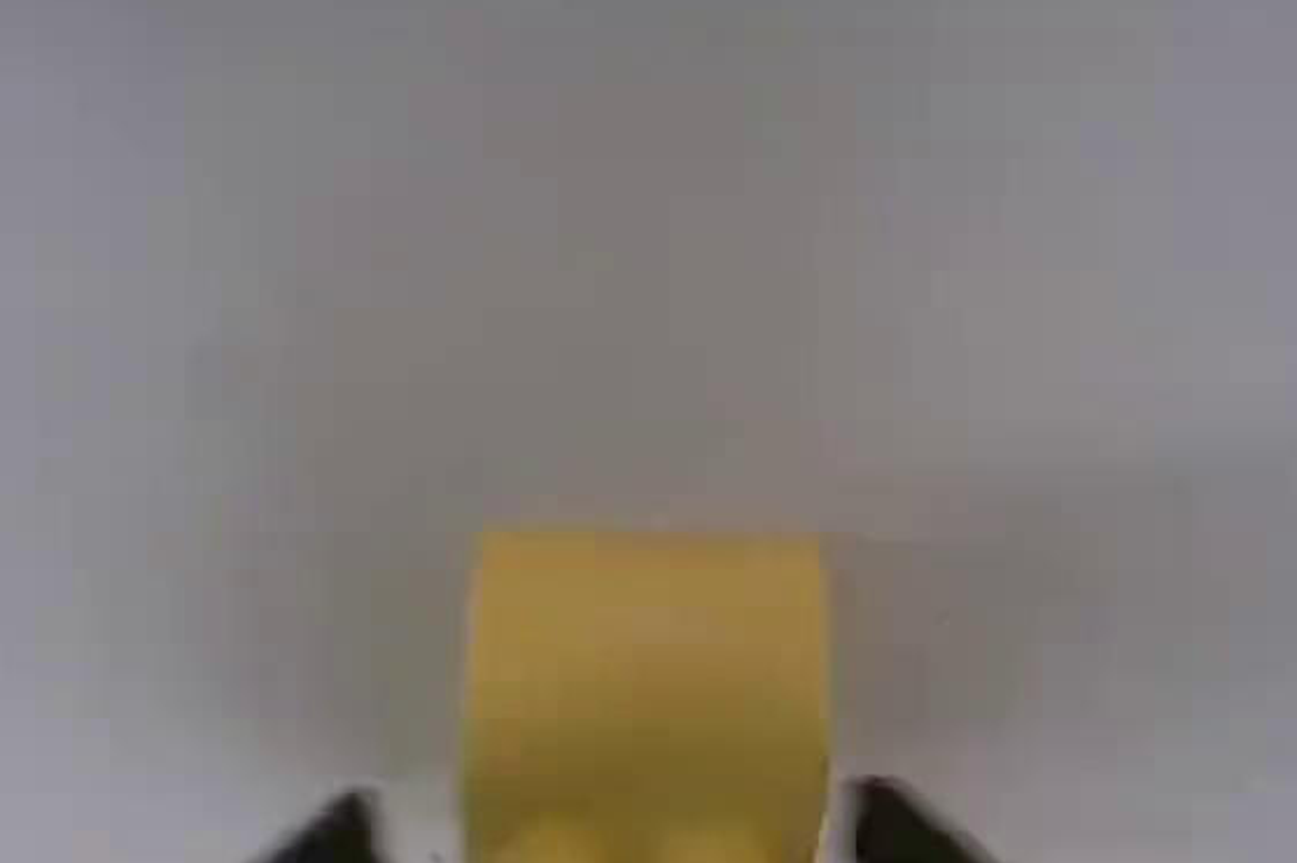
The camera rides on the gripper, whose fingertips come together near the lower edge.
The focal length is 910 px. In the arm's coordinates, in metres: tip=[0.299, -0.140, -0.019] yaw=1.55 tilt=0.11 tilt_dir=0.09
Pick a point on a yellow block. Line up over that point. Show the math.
Yellow block: pixel (642, 731)
Going straight down, the gripper lands at: (619, 833)
Error right in the image ≈ 0.003 m
Error up in the image ≈ 0.024 m
Image right, in the arm's axes = (cos(yaw), sin(yaw)) = (cos(1.55), sin(1.55)) = (0.021, 1.000)
Image up, in the arm's axes = (-sin(yaw), cos(yaw)) = (-1.000, 0.021)
Move = error right * image right + error up * image up = 0.003 * (0.021, 1.000) + 0.024 * (-1.000, 0.021) = (-0.024, 0.004) m
Goal = tip + move = (0.299, -0.140) + (-0.024, 0.004) = (0.275, -0.136) m
Distance to move = sqrt((-0.024)^2 + 0.004^2) = 0.024 m
Already lined up (within 0.02 m)? 0.024 >= 0.02, so no
